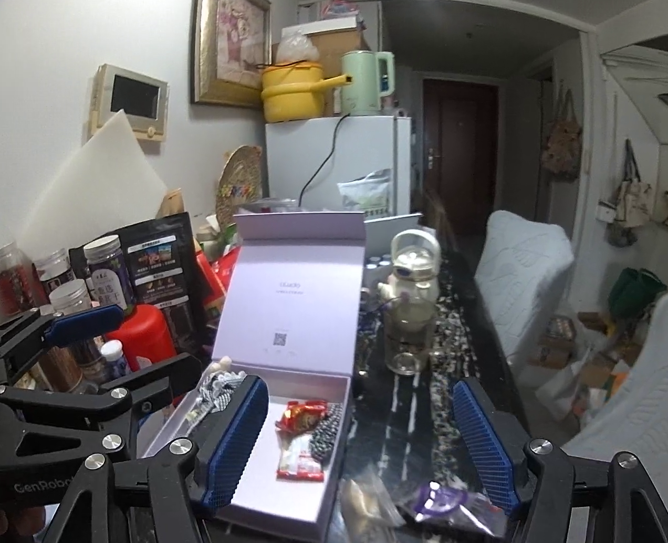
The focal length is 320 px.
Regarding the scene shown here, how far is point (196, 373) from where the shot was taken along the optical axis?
0.453 ft

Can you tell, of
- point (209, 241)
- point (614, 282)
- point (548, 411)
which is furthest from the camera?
point (614, 282)

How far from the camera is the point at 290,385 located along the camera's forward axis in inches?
17.89

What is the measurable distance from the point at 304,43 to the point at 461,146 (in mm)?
3185

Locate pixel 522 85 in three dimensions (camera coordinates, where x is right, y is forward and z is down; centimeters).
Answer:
(194.9, 260.4, -204.6)

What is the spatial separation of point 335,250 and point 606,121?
74.98 inches

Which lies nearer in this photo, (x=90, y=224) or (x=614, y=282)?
(x=90, y=224)

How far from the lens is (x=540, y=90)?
7.520ft

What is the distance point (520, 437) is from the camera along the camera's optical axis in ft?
0.24

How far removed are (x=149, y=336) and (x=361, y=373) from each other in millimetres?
319

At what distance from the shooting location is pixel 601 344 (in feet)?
4.48

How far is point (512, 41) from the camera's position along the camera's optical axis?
1.73 m

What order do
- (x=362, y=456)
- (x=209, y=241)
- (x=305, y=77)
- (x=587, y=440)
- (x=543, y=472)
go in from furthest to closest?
(x=305, y=77), (x=209, y=241), (x=587, y=440), (x=362, y=456), (x=543, y=472)

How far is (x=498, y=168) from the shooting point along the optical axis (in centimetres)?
343.3

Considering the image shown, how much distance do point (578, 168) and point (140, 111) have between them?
7.219 ft

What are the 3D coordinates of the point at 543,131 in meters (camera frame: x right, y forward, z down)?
(1.938, 2.384, -1.385)

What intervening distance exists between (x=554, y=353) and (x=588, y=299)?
60.3 cm

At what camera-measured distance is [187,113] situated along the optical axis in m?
0.76

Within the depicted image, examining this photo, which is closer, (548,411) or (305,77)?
(305,77)

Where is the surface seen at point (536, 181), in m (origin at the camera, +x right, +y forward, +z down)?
(1.951, 2.617, -0.915)

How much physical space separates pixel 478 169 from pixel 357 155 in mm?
3106

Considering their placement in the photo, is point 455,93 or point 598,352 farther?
point 455,93

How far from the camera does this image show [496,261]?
79.0cm
